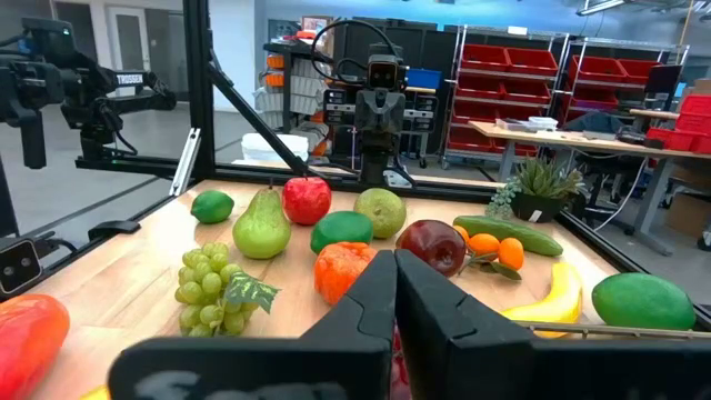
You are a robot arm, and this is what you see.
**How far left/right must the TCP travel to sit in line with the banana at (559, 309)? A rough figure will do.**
Close to 8 inches right.

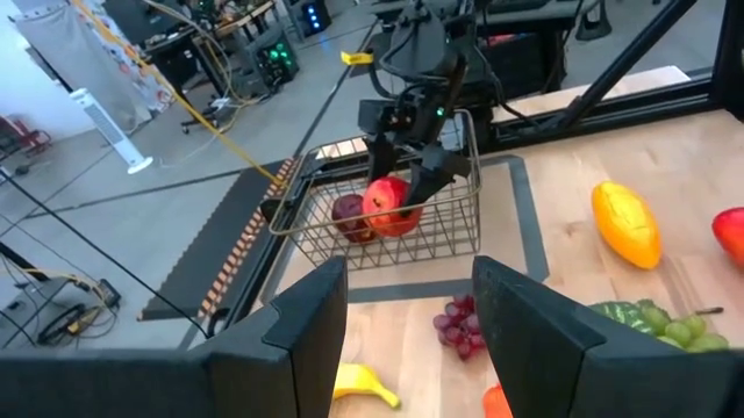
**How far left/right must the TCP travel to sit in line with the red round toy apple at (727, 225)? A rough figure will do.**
Close to 13 inches right.

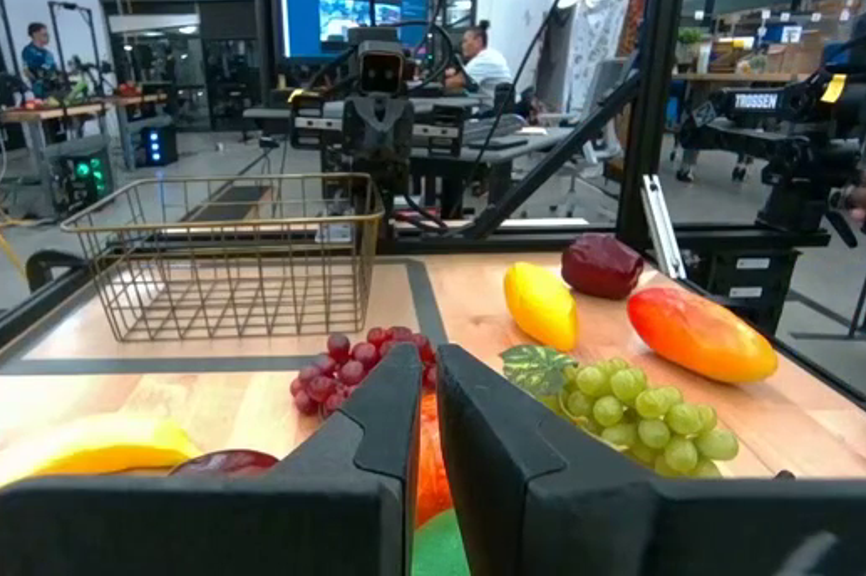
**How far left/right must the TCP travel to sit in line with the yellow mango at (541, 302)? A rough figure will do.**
Close to 6 inches right.

